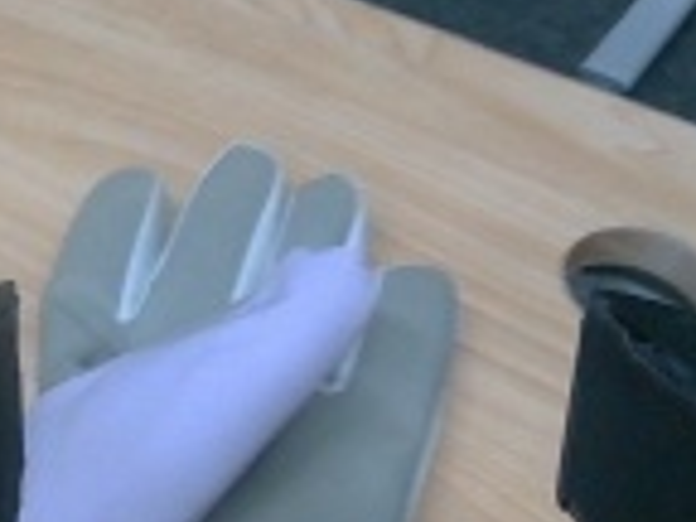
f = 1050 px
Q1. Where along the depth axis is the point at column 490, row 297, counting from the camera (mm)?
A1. 327

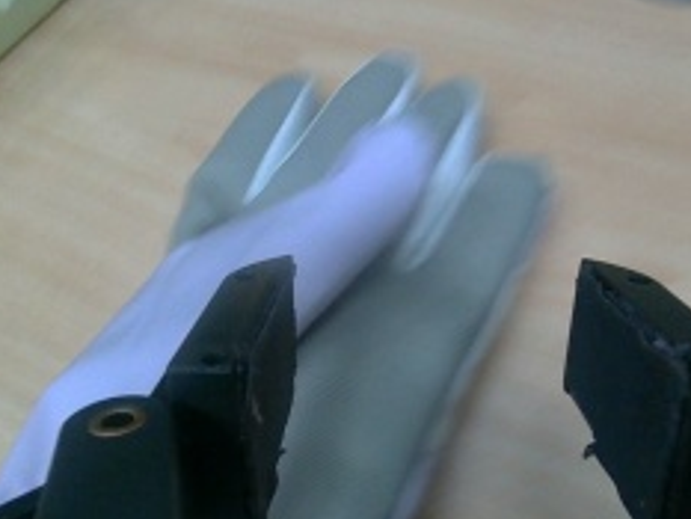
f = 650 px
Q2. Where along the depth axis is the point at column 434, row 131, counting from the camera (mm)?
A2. 213

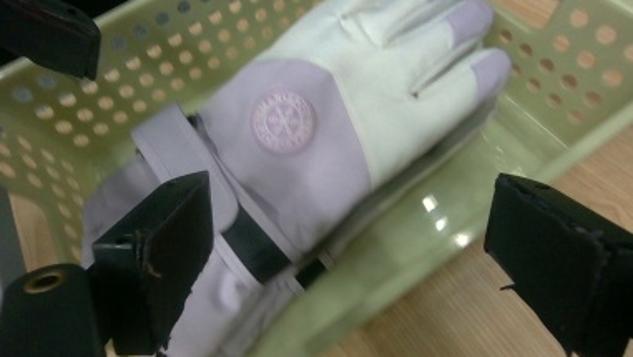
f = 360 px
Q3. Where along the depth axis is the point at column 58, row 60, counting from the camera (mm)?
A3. 127

